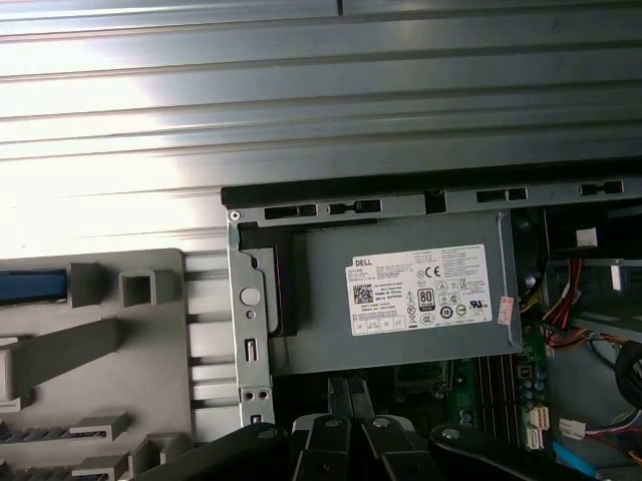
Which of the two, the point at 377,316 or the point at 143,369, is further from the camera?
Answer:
point at 143,369
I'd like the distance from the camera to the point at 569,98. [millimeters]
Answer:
385
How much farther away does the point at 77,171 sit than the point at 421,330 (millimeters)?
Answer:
157
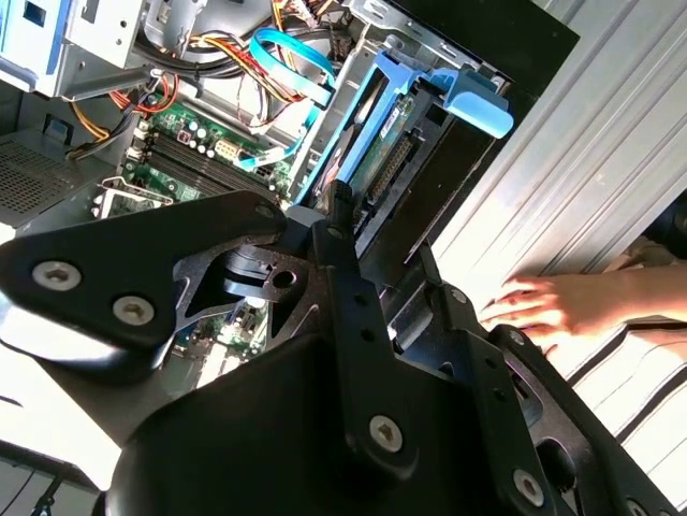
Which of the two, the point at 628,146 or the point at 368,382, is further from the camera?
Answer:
point at 628,146
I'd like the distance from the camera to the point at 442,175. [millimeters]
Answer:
145
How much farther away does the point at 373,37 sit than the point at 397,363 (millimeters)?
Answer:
170
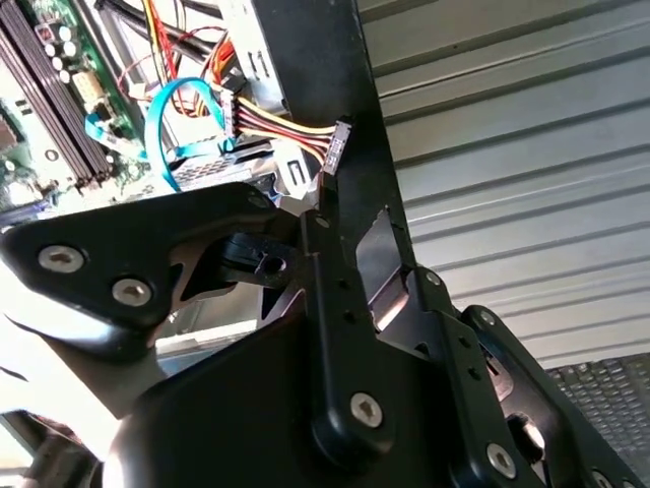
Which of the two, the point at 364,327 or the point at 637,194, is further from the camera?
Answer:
point at 637,194
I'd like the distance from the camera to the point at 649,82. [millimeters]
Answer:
313
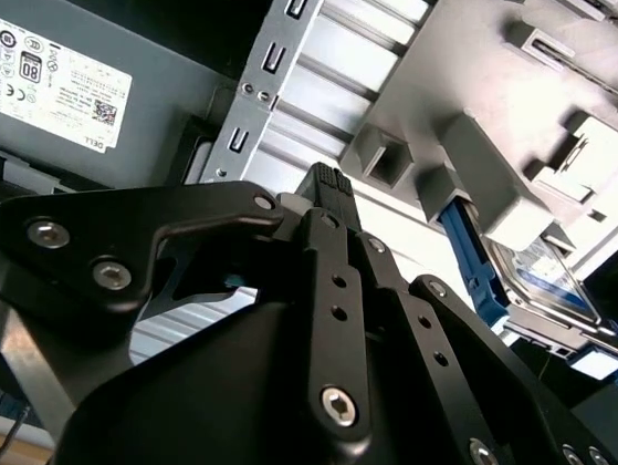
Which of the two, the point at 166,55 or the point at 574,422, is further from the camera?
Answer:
point at 166,55
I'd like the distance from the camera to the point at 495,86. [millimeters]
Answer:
334
